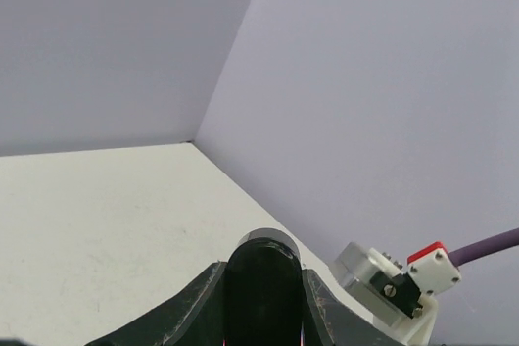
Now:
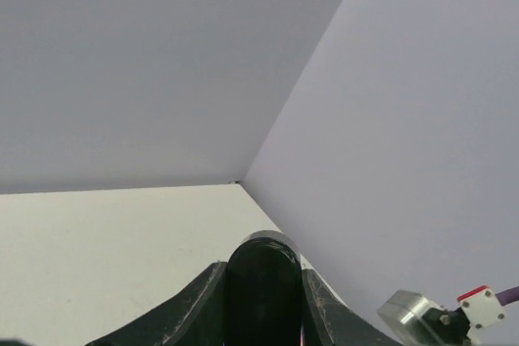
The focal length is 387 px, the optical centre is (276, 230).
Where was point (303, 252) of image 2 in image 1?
[262, 204]
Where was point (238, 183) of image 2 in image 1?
[190, 143]
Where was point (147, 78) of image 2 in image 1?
[79, 28]
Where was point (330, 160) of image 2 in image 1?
[280, 108]
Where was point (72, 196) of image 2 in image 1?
[14, 162]
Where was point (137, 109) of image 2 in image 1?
[73, 63]
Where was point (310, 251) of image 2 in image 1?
[270, 202]
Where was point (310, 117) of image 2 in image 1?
[256, 66]
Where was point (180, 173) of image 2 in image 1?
[129, 135]
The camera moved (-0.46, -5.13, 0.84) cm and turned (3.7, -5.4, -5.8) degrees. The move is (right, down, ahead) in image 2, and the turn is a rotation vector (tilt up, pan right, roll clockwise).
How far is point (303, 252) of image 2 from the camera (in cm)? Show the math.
Same point in image 1: (262, 204)
Lens distortion: small
Without the rotation = (262, 204) rotated by (-3.7, 5.4, 5.8) degrees = (300, 230)
Disparity in y = 230 - 252 = -22 px
Pixels from centre = 230 - 230 = 0 px
Depth = (focal length · move down - pixels from centre · move ahead) / disparity = (387 · (-5.13) - 0 · 0.84) / (-22) = (-1985.31 - 0) / (-22) = -1985.31 / (-22) = 90.2 cm
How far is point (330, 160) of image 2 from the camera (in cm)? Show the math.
Same point in image 1: (280, 108)
Lens distortion: small
Without the rotation = (280, 108) rotated by (-3.7, 5.4, 5.8) degrees = (327, 137)
Disparity in y = 137 - 160 = -23 px
Pixels from centre = 137 - 230 = -93 px
Depth = (focal length · move down - pixels from centre · move ahead) / disparity = (387 · (-5.13) - (-93) · 0.84) / (-23) = (-1985.31 - (-78.12)) / (-23) = -1907.19 / (-23) = 82.9 cm
